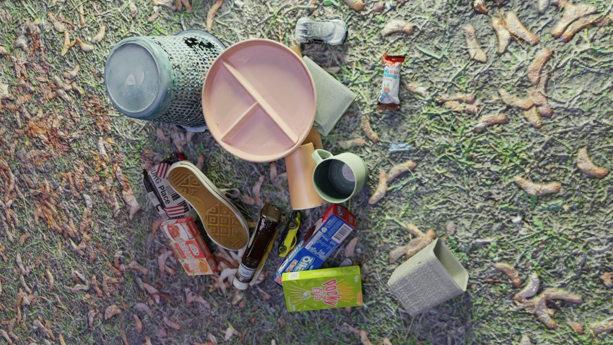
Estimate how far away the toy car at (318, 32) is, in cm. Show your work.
Opposite edges: (295, 29), (347, 32)
Real size ≈ 10.0 cm
Size in pixels = √((347 − 295)² + (32 − 29)²) = 52 px
Focal length ≈ 440 px
Depth = focal length × real size / size in pixels = 440 × 10.0 / 52 = 84.6 cm
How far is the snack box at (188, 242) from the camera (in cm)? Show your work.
Opposite edges: (174, 219), (204, 275)
Real size ≈ 14.6 cm
Size in pixels = √((204 − 174)² + (275 − 219)²) = 64 px
Depth = focal length × real size / size in pixels = 440 × 14.6 / 64 = 100.4 cm
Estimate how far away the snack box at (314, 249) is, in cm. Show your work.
Opposite edges: (348, 210), (280, 286)
Real size ≈ 20.7 cm
Size in pixels = √((348 − 280)² + (286 − 210)²) = 102 px
Depth = focal length × real size / size in pixels = 440 × 20.7 / 102 = 89.3 cm
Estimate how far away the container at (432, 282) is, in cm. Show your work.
Opposite edges: (400, 303), (458, 260)
Real size ≈ 13.3 cm
Size in pixels = √((458 − 400)² + (303 − 260)²) = 72 px
Depth = focal length × real size / size in pixels = 440 × 13.3 / 72 = 81.3 cm
